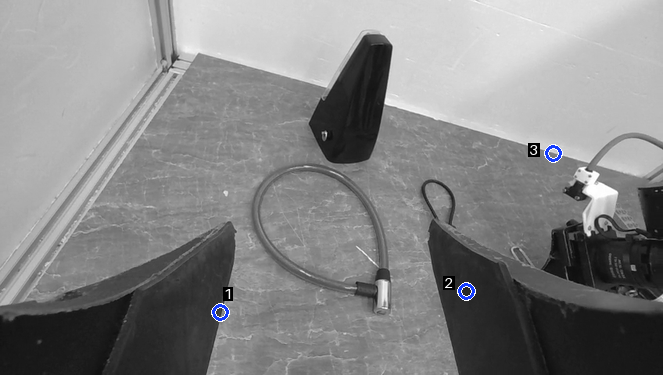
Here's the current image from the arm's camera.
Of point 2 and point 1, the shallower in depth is point 2.
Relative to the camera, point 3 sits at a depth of 793 mm.
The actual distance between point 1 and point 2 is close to 89 mm.
